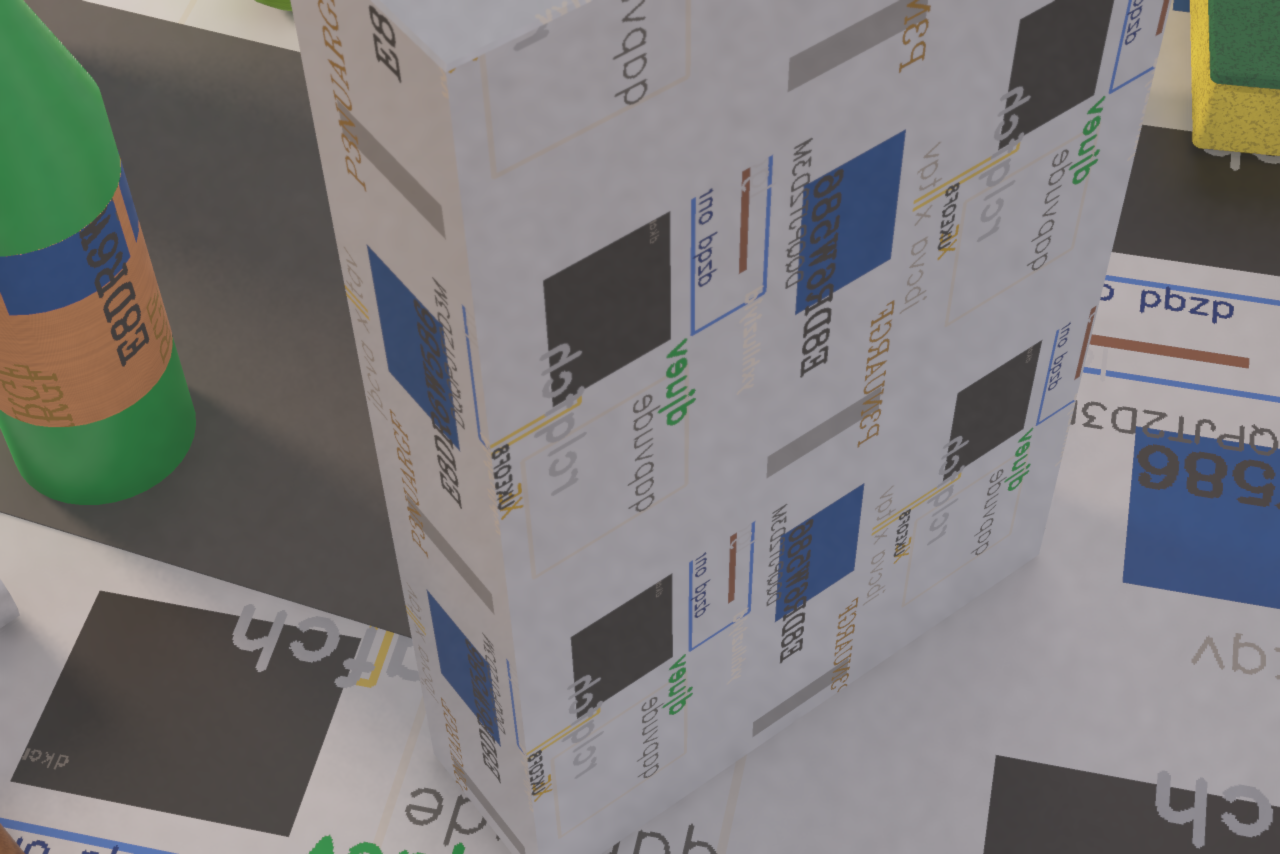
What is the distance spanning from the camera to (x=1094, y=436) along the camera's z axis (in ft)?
2.159

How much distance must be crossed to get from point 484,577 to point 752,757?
0.531ft

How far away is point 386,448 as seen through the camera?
1.533ft

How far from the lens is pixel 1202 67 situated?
73.8 cm

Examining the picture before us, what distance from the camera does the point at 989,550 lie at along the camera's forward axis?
1.971ft

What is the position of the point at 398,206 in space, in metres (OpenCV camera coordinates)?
(-0.045, -0.041, 0.378)

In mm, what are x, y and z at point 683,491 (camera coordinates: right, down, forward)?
(10, 15, 463)

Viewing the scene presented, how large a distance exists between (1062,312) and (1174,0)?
318 mm

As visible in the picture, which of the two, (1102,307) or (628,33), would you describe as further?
(1102,307)

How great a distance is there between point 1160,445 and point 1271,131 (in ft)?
0.482

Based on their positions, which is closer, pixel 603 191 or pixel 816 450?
pixel 603 191

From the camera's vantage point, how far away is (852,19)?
38.7 centimetres

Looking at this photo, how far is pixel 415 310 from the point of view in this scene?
0.400 m

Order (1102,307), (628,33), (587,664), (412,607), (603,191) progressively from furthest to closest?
(1102,307) → (412,607) → (587,664) → (603,191) → (628,33)

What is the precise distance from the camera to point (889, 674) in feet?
1.976

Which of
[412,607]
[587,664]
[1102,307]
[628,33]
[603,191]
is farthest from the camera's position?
[1102,307]

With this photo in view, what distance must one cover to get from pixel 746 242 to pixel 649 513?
0.252ft

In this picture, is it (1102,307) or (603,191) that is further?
(1102,307)

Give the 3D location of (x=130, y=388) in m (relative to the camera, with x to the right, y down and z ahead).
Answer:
(-0.156, -0.012, 0.615)

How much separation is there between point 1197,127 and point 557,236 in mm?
430

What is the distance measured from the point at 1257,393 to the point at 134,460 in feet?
1.205

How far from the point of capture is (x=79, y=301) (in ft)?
1.898

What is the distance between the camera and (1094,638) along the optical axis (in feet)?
1.999
